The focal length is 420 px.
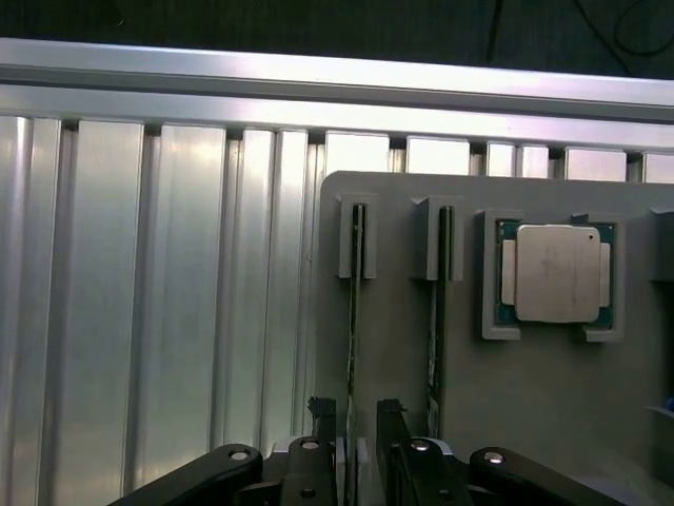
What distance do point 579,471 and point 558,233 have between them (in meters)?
0.114

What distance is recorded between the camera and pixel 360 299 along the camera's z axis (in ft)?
0.634

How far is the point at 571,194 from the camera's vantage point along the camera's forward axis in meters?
0.198

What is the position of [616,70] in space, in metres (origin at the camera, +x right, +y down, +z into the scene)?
(0.748, -0.501, 1.093)

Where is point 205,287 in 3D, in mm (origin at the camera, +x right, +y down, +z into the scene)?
(-63, 14, 199)

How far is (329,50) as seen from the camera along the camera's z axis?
1055mm

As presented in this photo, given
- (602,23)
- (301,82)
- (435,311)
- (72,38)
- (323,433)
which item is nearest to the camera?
(323,433)

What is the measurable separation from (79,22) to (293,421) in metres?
1.235

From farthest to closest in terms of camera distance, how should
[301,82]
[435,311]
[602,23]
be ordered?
[602,23] → [301,82] → [435,311]

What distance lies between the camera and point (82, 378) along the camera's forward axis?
196 mm

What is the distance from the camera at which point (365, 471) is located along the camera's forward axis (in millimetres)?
174

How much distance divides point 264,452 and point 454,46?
44.75 inches

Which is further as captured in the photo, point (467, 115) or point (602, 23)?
point (602, 23)

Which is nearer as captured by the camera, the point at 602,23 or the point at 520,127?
the point at 520,127

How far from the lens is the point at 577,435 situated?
0.638 feet

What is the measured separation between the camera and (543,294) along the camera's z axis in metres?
0.181

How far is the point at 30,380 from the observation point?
19.5 cm

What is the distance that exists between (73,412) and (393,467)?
167 millimetres

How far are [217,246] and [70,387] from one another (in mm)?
97

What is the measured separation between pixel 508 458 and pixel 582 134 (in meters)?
0.173

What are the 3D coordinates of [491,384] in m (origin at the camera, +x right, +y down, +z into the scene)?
(0.072, 0.059, 0.193)

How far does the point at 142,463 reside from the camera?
0.197 metres

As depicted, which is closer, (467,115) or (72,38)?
(467,115)
